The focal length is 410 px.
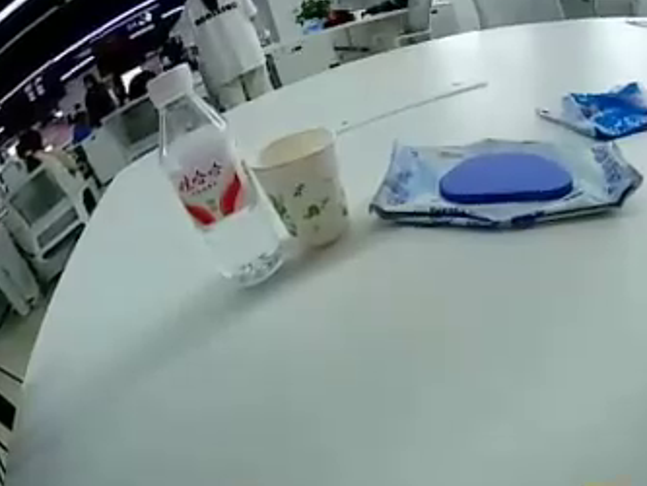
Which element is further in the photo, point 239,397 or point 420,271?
point 420,271

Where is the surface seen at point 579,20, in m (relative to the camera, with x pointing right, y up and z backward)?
(0.817, 0.844, -1.090)

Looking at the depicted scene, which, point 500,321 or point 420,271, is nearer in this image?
point 500,321

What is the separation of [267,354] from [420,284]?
110 millimetres

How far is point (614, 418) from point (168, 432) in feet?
0.856

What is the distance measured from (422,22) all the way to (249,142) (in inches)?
116.67

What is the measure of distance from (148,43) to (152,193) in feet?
9.207

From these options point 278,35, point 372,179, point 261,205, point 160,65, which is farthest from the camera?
point 278,35

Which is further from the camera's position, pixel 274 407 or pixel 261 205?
pixel 261 205

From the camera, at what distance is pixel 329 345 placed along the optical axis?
0.245 metres

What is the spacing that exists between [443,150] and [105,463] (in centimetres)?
39.1

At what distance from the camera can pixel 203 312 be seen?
0.327 m

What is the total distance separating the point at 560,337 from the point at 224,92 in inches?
113.31

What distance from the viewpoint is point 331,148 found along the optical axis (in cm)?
29.6

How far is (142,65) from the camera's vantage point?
282.7cm

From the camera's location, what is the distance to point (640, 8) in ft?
5.699

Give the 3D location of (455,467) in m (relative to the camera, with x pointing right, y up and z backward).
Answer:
(0.055, -0.099, -0.154)

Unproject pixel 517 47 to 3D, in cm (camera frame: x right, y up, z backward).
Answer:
(40.8, 47.2, -79.6)

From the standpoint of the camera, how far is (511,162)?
0.328 metres

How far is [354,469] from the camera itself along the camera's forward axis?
0.172m

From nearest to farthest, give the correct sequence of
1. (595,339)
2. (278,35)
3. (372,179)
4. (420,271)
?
(595,339), (420,271), (372,179), (278,35)

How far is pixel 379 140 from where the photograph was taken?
49.1cm

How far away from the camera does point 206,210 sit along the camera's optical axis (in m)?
0.286
